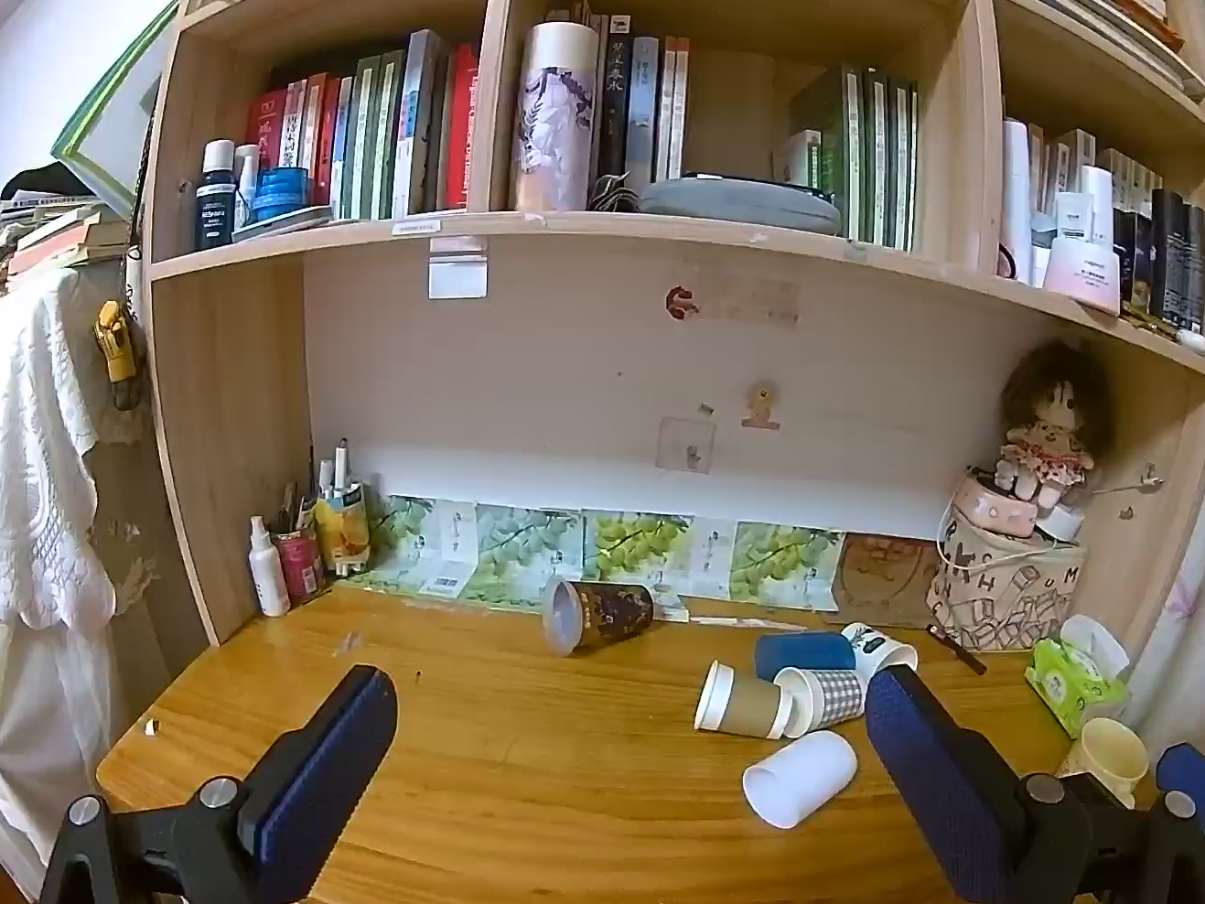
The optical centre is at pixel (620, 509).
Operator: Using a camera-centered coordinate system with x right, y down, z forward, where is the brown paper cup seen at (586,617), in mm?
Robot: (-42, 117, 599)
